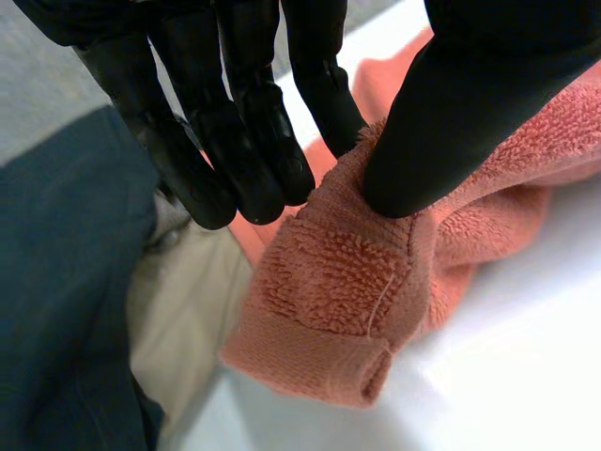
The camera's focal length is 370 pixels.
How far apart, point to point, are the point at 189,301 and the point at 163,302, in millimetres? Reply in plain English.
As the crow flies, the point at 189,301 to the point at 163,302 is 17 mm.
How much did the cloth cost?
I can't tell its price from the photo.
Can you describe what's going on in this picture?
A black robotic hand reaches in from the top and holds a reddish-orange fuzzy cloth over a smooth white surface. On the left there is dark, blurry material next to something pale beige, with a grey area behind.
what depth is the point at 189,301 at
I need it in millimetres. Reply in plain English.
The point at 189,301 lies at roughly 245 mm from the camera.
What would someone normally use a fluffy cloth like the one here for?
A cloth like that is normally used for drying or wiping things.
